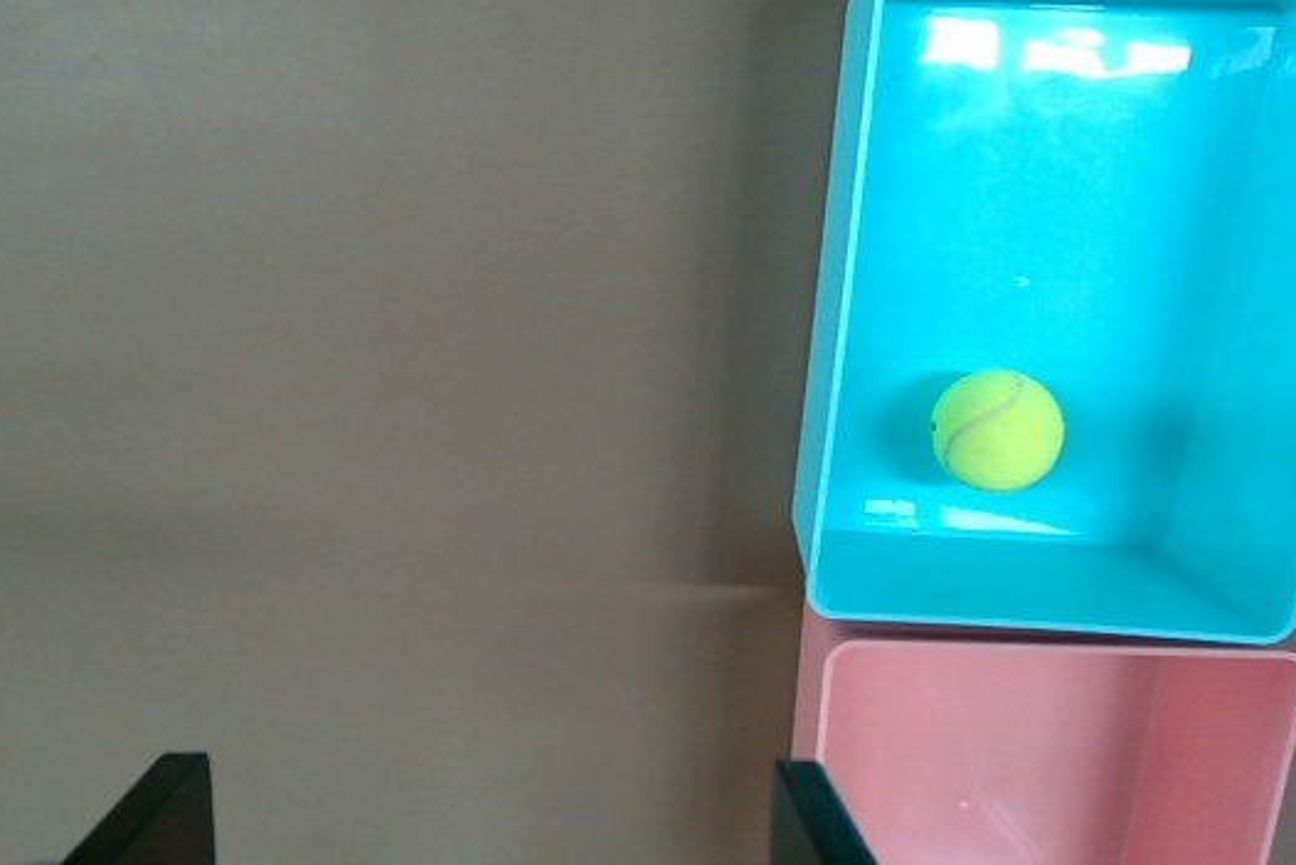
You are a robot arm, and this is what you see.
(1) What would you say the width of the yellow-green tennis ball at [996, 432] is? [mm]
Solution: About 66 mm
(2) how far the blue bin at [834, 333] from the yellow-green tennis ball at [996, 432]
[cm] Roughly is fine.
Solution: About 11 cm
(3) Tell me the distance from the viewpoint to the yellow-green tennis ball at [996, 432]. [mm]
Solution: About 492 mm
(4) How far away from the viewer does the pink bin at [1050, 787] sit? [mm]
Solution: About 596 mm
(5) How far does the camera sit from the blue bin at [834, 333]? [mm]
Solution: About 455 mm
